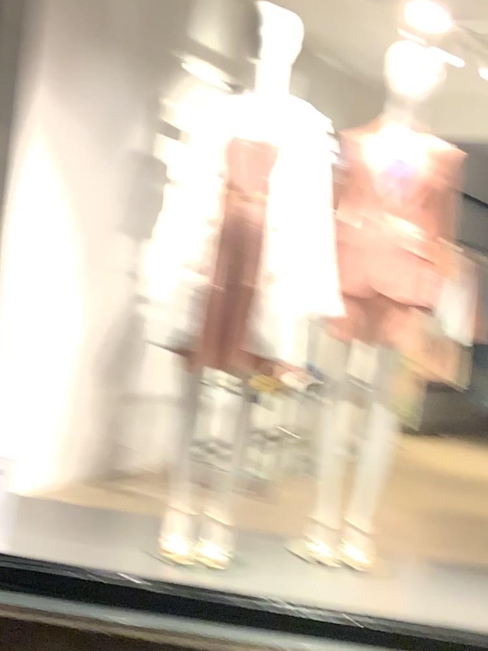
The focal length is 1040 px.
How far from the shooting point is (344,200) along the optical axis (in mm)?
3554

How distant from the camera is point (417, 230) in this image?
3.59 m

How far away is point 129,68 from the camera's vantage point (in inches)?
140

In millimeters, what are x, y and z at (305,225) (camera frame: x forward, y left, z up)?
(3492, -201, 329)

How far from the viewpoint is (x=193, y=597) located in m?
3.27

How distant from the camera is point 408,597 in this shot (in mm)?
3619

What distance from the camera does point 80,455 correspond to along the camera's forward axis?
4249 millimetres

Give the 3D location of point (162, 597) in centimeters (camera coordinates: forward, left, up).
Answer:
(323, 25, -86)

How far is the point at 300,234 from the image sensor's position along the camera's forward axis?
3488 millimetres

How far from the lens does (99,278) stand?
354 centimetres

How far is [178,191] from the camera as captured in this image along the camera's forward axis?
11.4 ft
